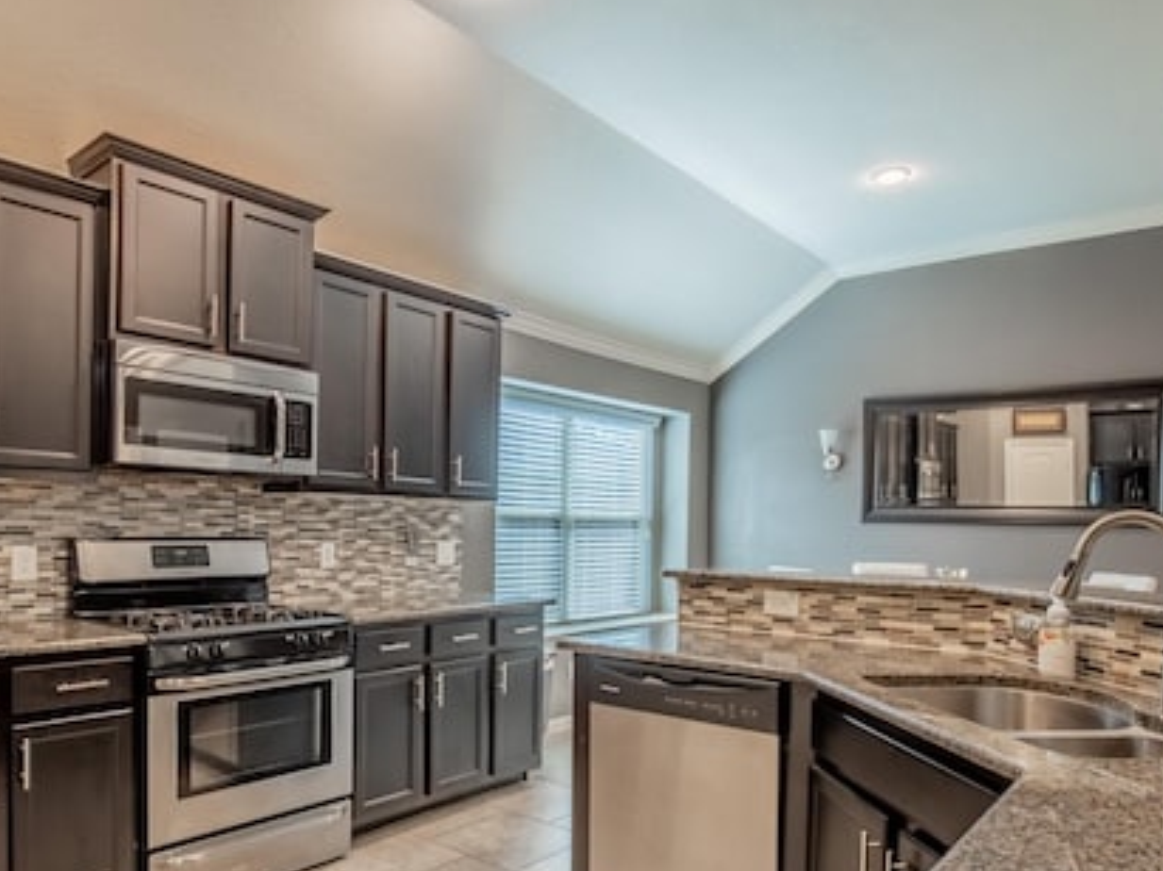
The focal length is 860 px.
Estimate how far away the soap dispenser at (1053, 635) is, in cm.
219.3
